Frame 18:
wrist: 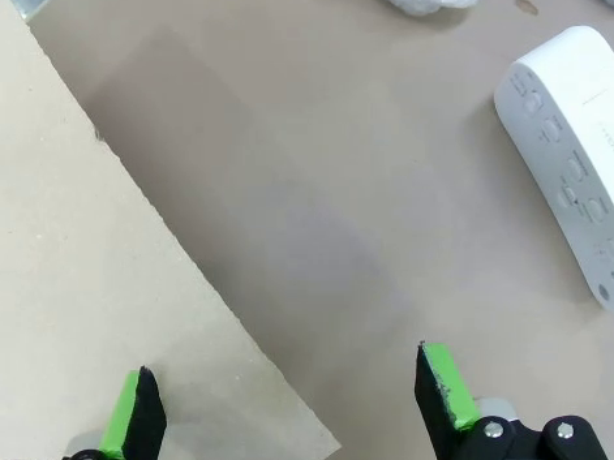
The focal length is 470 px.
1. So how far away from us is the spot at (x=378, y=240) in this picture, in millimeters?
The spot at (x=378, y=240) sits about 250 mm away.
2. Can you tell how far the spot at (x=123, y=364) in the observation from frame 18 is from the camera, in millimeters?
It's about 141 mm away.
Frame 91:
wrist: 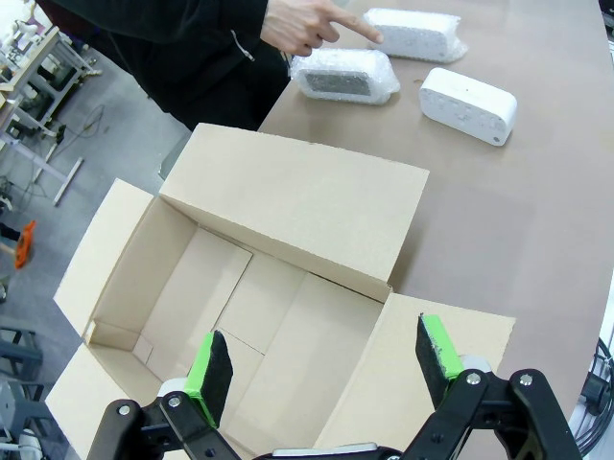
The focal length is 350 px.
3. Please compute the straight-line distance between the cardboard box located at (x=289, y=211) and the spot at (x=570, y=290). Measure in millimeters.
Straight line: 351 mm.
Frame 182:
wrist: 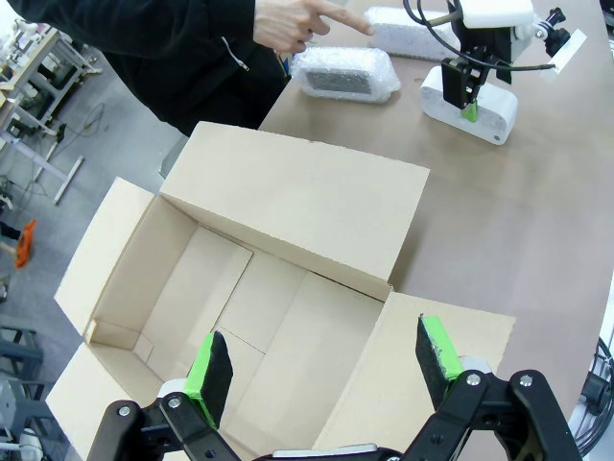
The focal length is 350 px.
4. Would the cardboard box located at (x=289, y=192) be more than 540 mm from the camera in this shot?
no
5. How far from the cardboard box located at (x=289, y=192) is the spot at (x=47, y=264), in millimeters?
Just about 2717 mm.
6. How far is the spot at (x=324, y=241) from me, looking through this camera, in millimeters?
It's roughly 345 mm from the lens.
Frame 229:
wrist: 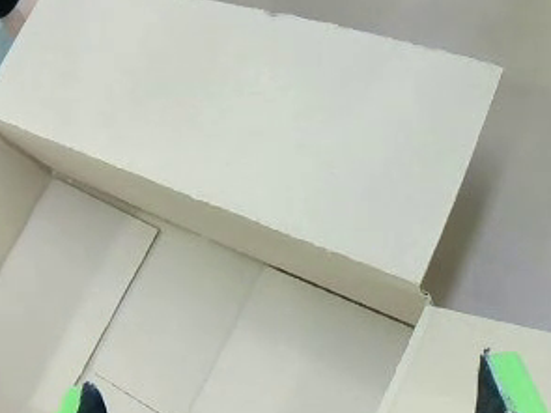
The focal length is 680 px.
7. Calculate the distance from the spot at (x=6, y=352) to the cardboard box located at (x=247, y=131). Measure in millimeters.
Estimated: 284 mm.
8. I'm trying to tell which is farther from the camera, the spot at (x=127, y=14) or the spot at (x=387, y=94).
The spot at (x=127, y=14), I'd say.
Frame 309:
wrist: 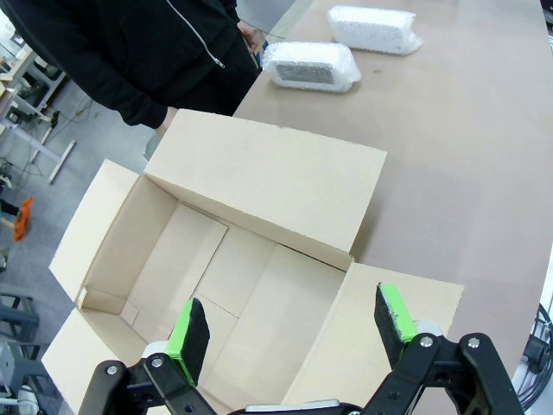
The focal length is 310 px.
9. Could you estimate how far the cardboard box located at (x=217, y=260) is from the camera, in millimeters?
About 478 mm from the camera.
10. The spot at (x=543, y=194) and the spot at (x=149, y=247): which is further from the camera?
The farther one is the spot at (x=149, y=247).
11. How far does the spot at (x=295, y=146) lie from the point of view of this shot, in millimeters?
Close to 374 mm.
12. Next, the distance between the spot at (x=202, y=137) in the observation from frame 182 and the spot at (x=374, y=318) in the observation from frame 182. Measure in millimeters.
About 338 mm, straight-line.
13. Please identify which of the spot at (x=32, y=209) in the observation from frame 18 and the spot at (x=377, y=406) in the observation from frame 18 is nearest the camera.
Pretty sure it's the spot at (x=32, y=209) in the observation from frame 18.
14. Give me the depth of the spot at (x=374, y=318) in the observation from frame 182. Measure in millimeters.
Around 399 mm.
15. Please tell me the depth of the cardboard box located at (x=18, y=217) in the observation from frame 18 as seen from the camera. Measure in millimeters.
The camera is 152 mm from the cardboard box located at (x=18, y=217) in the observation from frame 18.
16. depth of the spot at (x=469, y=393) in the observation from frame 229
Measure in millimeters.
About 278 mm from the camera.
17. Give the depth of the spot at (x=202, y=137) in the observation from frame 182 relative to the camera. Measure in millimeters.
469 mm.
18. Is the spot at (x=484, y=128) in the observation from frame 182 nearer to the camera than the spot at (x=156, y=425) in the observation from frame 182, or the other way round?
The spot at (x=156, y=425) in the observation from frame 182 sits closer.
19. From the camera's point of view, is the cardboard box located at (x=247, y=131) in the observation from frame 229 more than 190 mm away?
yes
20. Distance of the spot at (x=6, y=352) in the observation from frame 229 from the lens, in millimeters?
500 mm.
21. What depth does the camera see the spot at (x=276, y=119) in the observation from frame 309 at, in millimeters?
Close to 552 mm.
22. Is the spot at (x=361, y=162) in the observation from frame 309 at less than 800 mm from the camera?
yes
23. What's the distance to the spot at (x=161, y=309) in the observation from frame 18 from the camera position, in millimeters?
Approximately 141 mm.
